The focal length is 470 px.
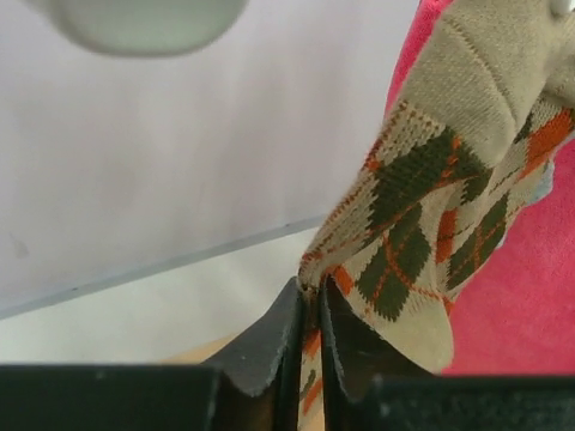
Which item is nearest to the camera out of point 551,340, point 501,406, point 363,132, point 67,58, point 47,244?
point 501,406

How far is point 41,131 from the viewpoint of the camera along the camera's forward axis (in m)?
0.386

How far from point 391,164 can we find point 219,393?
87 mm

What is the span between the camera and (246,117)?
19.03 inches

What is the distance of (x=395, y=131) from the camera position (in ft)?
0.374

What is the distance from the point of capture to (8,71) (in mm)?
349

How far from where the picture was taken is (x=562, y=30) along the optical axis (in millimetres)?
130

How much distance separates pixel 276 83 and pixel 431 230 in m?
0.343

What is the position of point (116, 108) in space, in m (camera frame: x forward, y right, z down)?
(0.407, -0.144, -0.091)

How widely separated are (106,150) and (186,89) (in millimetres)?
89

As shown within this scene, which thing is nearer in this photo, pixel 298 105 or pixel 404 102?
pixel 404 102

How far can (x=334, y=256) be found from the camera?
0.131m

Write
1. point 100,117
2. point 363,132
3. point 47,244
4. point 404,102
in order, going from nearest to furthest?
point 404,102 < point 100,117 < point 47,244 < point 363,132

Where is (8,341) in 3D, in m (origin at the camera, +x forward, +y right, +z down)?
(0.441, -0.256, 0.117)

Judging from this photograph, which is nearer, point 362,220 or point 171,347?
point 362,220

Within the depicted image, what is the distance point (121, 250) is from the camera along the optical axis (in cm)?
50.3

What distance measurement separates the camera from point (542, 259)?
0.993 ft

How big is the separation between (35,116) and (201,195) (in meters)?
0.181

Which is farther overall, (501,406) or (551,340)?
(551,340)

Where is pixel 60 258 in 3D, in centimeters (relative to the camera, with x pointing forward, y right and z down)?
(47.0, -22.2, 4.2)

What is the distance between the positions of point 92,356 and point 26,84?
0.242 m

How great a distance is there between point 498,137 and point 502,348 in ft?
0.977

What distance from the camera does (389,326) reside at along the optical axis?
0.555 feet
